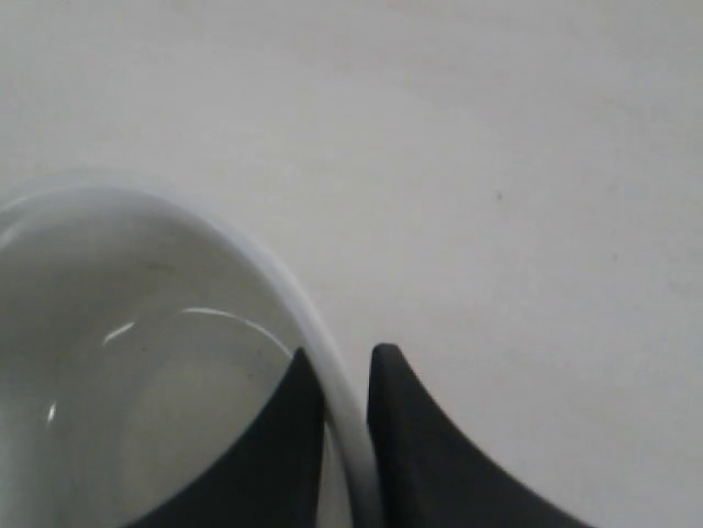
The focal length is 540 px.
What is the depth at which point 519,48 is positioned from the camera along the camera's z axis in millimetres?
303

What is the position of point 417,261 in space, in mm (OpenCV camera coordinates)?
(37, 11, 292)

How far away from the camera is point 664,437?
0.763ft

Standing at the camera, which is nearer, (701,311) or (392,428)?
(392,428)

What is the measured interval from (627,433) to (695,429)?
0.086 ft

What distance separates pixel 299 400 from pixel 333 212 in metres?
0.23

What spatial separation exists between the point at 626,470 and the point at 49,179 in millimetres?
402

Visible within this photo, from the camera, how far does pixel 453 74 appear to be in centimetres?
31.3

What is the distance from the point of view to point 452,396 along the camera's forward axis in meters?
0.27

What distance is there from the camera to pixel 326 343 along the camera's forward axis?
298mm

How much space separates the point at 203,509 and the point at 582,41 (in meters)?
0.30

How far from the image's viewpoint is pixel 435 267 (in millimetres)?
288

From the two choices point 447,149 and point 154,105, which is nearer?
point 447,149

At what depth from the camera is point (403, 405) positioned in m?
0.09

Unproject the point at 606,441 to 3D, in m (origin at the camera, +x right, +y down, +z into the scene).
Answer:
(0.113, 0.088, 0.240)

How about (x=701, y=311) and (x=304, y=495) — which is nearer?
(x=304, y=495)

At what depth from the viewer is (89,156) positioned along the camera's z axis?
40.4cm

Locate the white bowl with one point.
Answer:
[133, 363]
